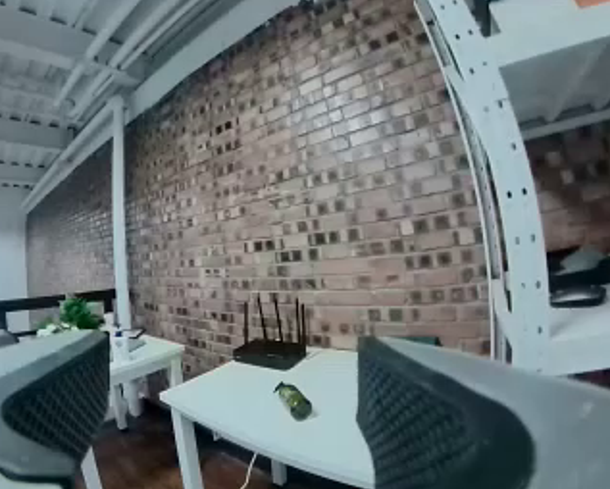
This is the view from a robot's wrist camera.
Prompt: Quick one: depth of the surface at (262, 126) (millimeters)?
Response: 1317 millimeters

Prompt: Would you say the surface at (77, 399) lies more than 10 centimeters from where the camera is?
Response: No

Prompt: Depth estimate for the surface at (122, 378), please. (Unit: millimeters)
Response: 1018 millimeters

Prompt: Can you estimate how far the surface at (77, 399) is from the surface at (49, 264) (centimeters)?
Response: 496.6 centimeters

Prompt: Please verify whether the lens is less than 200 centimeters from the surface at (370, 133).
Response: Yes

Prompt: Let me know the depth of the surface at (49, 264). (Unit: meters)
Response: 3.353 meters

